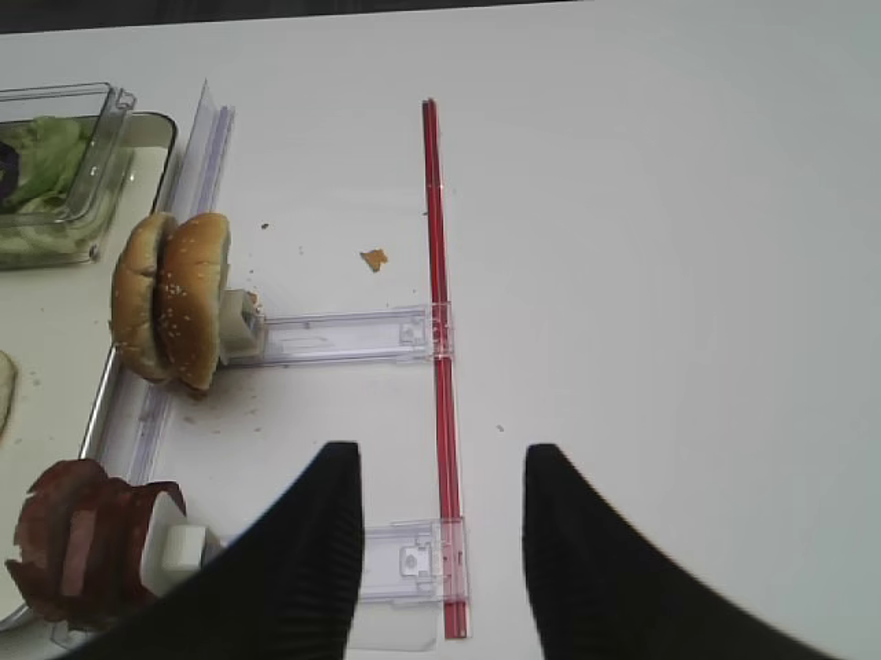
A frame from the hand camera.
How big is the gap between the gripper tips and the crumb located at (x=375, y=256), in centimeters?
33.6 cm.

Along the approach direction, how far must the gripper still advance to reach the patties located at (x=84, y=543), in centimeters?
12.0 cm.

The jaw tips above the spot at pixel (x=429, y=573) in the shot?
Yes.

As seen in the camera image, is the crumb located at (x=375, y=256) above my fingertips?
Yes.

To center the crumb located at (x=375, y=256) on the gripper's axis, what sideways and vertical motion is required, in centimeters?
Left: 4.4 cm / down: 5.7 cm.

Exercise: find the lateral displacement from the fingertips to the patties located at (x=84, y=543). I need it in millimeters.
Left: 143 mm.

